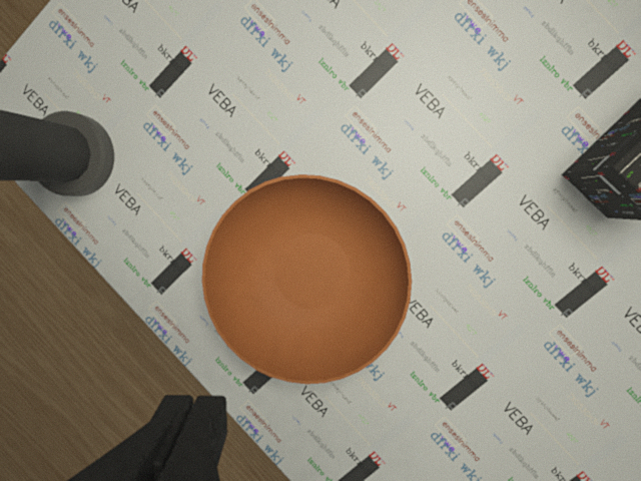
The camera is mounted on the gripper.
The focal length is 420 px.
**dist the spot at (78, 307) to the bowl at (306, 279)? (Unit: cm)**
I'd say 100.0 cm.

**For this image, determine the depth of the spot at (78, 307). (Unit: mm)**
The depth is 1174 mm.

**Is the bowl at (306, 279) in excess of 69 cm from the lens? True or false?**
false

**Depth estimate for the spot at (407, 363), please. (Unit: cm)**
I'd say 44.2 cm.

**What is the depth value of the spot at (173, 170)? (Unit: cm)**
About 45.3 cm from the camera.

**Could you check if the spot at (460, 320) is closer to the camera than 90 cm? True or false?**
true

